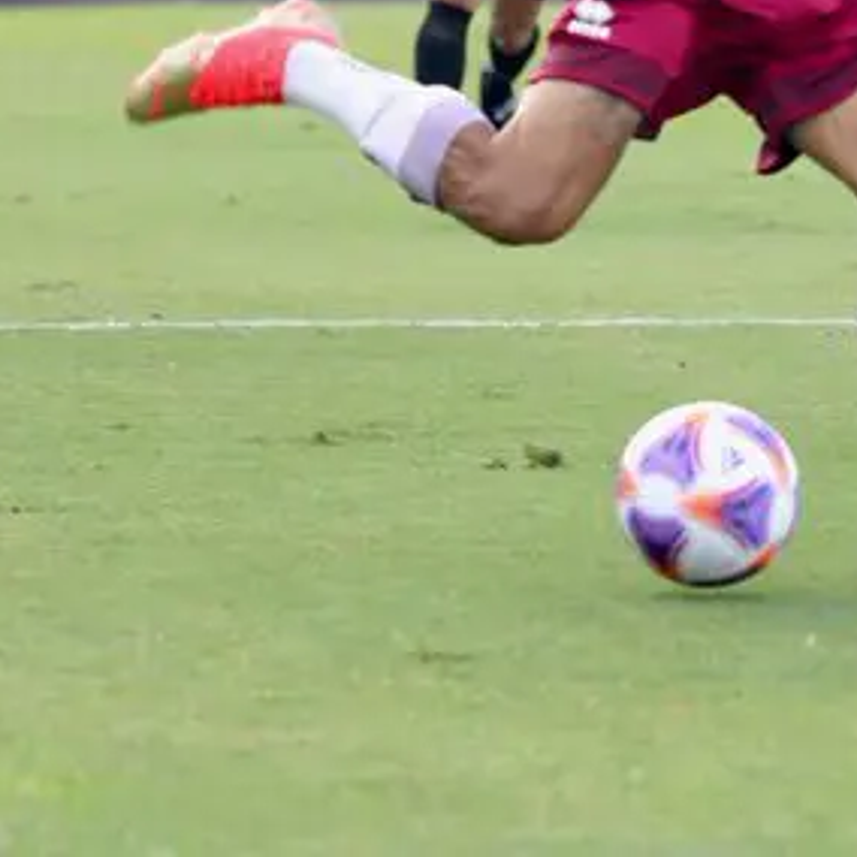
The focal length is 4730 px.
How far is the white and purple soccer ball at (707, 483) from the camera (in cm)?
729.7
